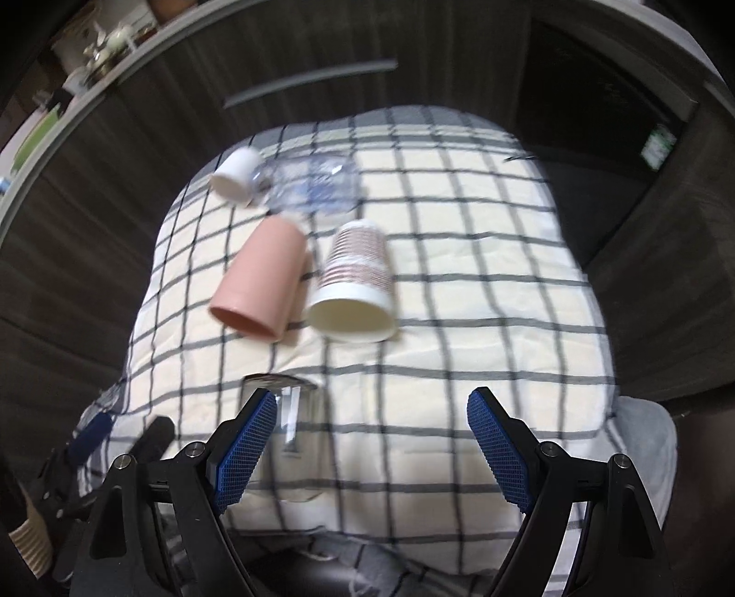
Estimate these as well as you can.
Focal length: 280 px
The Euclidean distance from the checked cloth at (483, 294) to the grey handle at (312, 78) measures 86.3 centimetres.
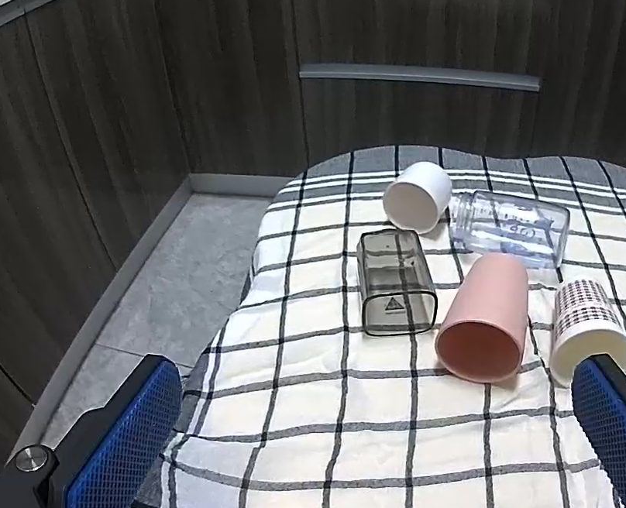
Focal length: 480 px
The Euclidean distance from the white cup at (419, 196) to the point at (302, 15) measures 72.4 centimetres.
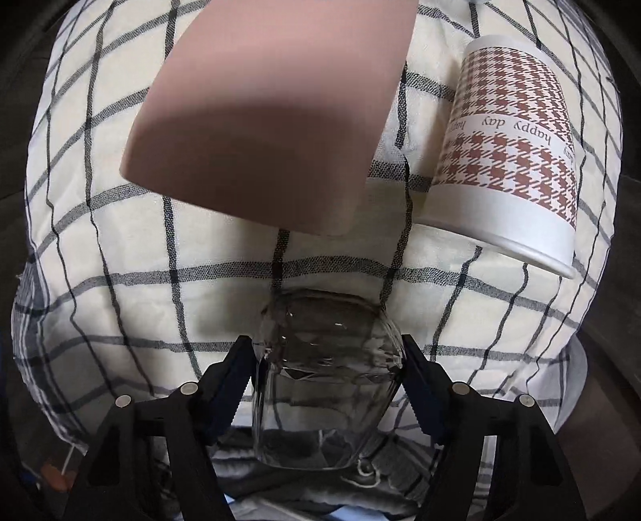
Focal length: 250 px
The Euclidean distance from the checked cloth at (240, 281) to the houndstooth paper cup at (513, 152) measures 12.2 centimetres.
